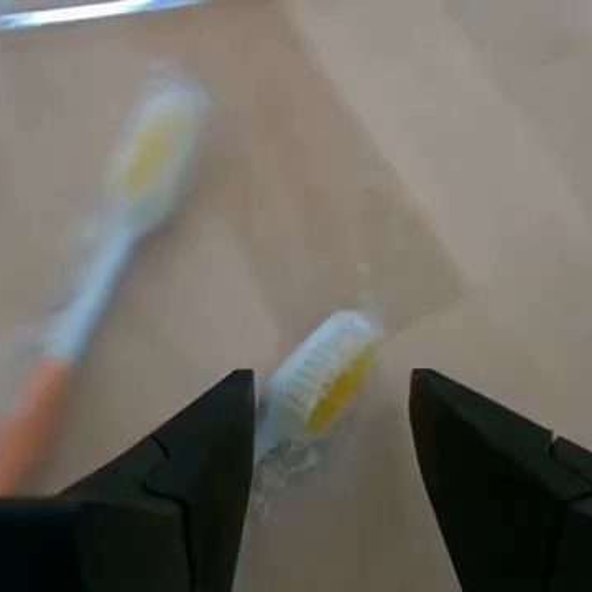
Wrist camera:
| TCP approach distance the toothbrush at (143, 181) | 1.8 in |
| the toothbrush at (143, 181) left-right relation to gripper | left |
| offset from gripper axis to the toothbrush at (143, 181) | left: 1.8 in and up: 1.4 in |
